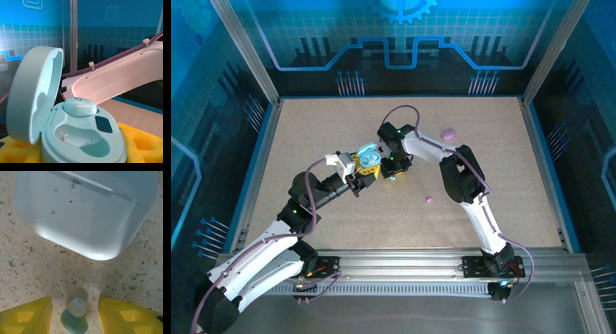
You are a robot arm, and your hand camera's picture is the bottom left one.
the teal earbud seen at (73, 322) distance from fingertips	12 mm
